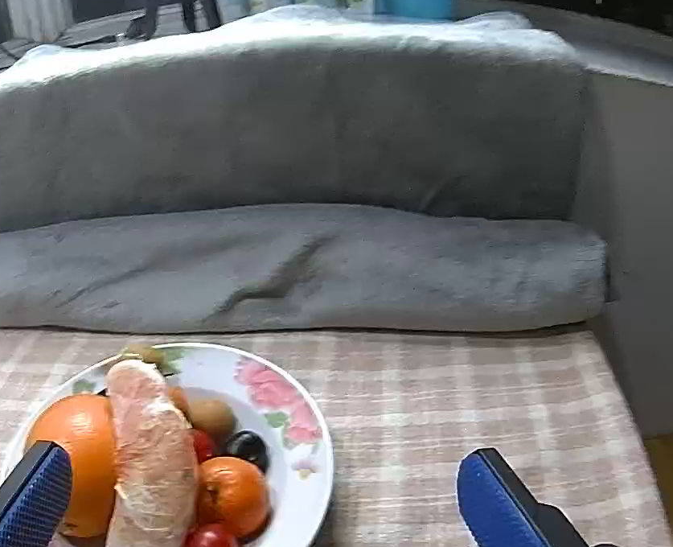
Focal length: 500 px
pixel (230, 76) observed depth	311 mm.
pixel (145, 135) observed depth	332 mm.
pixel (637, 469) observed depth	242 mm.
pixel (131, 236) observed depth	351 mm.
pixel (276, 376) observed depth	274 mm.
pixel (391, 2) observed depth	586 mm.
